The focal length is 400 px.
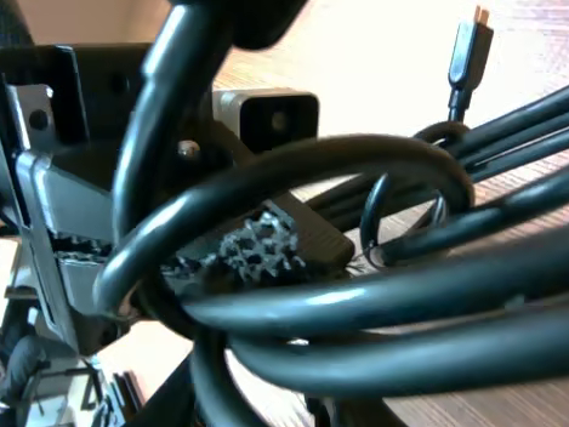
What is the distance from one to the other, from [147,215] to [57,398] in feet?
9.640

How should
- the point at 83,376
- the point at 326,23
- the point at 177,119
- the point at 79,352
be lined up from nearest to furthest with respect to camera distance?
the point at 177,119, the point at 79,352, the point at 326,23, the point at 83,376

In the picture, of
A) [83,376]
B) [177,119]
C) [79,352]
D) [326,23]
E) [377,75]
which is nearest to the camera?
[177,119]

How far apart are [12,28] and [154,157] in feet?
0.473

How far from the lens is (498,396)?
193mm

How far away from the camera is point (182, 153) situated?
0.120 metres

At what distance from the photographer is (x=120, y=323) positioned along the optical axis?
0.131 m

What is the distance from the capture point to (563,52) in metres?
0.192

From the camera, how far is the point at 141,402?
1.460ft

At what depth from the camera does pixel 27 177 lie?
10.1 cm

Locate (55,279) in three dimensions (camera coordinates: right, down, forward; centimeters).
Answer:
(-6.9, 2.0, 11.4)

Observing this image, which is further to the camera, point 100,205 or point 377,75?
point 377,75

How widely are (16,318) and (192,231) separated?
2.504 metres

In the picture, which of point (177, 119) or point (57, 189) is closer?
point (177, 119)

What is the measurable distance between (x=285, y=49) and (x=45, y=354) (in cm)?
227.9

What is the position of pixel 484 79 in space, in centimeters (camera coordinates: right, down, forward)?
(10.8, -7.3, 21.6)

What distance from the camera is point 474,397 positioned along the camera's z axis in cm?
20.0

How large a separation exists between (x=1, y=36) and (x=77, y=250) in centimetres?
10.4

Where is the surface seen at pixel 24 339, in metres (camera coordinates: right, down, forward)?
(-1.364, 0.660, 1.994)

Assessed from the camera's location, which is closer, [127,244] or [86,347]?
[127,244]

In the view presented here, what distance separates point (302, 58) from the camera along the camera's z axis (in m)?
0.324

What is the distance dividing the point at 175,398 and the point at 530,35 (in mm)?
234

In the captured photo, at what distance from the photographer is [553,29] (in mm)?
196
